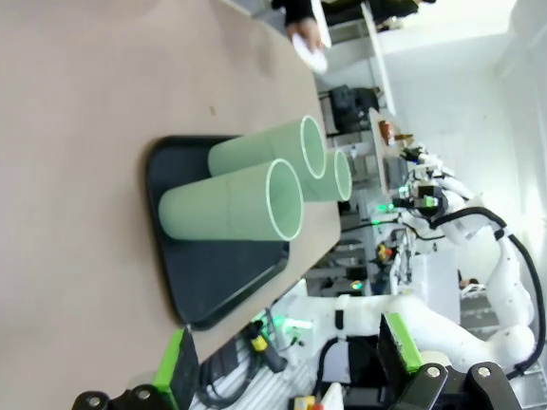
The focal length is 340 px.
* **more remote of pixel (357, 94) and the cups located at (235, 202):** pixel (357, 94)
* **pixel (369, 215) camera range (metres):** 2.09
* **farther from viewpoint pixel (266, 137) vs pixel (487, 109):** pixel (487, 109)
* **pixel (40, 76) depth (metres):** 0.27
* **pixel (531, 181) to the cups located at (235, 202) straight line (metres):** 4.77
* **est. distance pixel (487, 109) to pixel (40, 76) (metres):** 4.76
